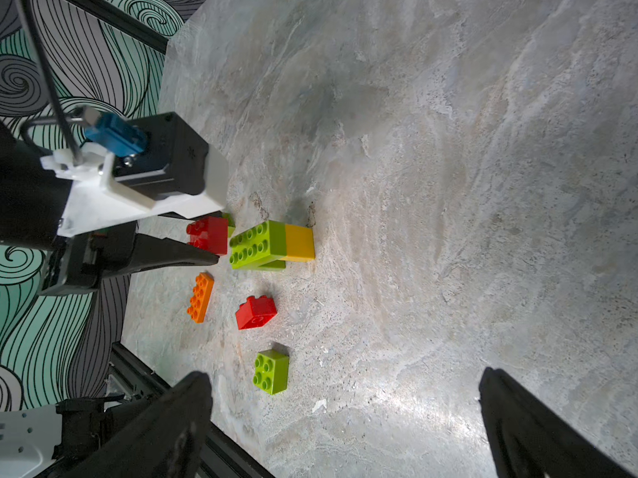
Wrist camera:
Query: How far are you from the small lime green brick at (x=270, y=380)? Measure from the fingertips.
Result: About 22.6 cm.
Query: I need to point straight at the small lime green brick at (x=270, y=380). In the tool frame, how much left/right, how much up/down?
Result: Left: 7.3 cm; down: 17.2 cm.
